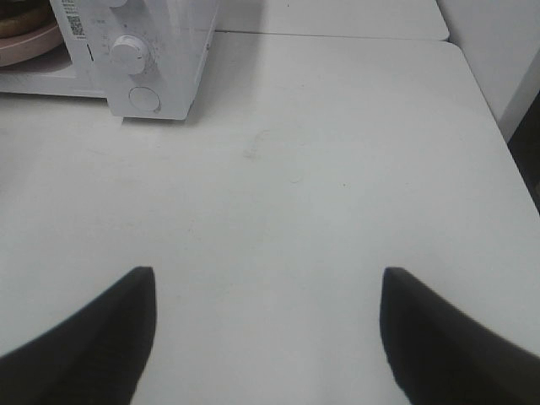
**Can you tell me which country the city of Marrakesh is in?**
Morocco

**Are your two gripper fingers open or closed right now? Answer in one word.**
Open

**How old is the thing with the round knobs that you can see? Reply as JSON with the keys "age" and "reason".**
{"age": null, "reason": "I can't tell its age from a photo"}

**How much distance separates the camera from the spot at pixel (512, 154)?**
around 55.6 centimetres

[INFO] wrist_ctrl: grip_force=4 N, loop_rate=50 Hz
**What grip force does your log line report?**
The log line reports a grip force of 4 N.

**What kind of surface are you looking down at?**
A plain, white, flat surface

